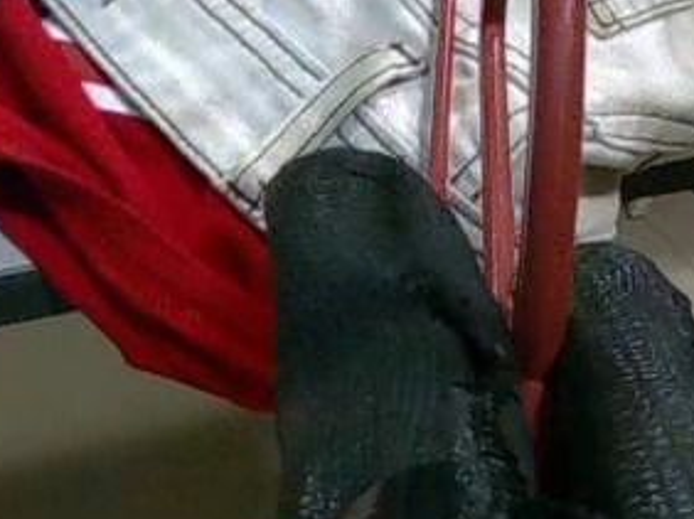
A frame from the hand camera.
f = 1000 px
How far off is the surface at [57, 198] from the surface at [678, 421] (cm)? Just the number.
18.7
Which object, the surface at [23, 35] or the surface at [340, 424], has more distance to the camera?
surface at [23, 35]
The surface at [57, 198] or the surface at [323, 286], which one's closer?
surface at [323, 286]
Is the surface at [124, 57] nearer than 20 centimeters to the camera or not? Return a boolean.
False
